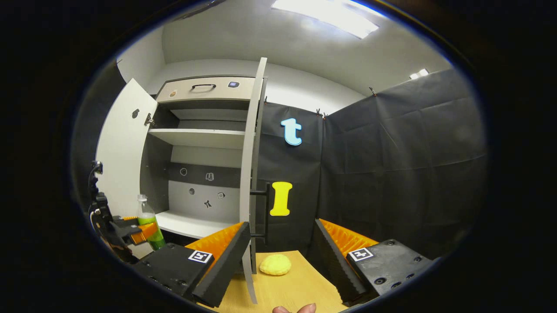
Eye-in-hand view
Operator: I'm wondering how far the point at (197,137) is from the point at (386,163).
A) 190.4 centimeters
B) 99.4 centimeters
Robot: B)
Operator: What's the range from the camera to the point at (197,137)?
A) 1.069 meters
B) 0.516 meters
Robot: B)
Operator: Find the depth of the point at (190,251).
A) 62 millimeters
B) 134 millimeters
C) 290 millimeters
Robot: A)
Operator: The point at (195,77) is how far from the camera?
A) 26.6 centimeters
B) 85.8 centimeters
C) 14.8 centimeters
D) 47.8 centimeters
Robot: D)
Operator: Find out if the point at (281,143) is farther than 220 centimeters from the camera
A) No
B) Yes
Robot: A)
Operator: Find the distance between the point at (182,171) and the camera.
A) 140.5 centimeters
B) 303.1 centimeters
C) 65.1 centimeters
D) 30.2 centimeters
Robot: C)
